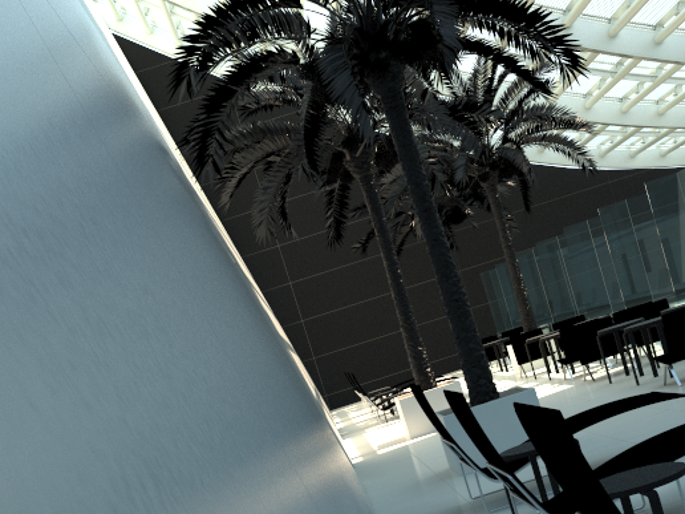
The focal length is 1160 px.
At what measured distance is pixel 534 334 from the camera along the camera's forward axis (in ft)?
79.5

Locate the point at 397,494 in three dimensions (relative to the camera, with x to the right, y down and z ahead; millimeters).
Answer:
(576, 2454, 11900)

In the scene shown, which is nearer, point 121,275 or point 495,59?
point 121,275

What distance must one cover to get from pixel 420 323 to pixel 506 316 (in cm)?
344

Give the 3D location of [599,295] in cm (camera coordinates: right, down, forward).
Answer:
(514, 77, 2345)

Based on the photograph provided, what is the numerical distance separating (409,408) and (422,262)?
19656 mm

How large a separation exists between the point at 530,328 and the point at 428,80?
1183cm

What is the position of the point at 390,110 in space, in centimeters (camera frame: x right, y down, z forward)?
(51, -149, 1272)

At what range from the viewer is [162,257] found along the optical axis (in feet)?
9.29

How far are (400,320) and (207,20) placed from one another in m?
7.11

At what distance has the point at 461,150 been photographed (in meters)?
26.9

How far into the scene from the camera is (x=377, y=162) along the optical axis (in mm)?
19311

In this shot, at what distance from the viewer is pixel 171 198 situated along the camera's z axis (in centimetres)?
582

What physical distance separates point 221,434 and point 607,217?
19.5m

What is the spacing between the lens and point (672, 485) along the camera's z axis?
26.1ft

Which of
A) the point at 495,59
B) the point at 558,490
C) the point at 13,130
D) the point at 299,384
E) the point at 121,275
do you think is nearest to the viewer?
the point at 13,130

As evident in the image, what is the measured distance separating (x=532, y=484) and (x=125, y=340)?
8897 millimetres

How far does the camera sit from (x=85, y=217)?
68.6 inches

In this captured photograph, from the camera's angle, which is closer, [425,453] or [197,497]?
[197,497]

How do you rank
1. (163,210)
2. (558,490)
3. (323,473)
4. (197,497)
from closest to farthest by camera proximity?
(197,497) → (163,210) → (323,473) → (558,490)

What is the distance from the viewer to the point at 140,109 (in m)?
11.1

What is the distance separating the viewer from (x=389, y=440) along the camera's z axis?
18.9 metres
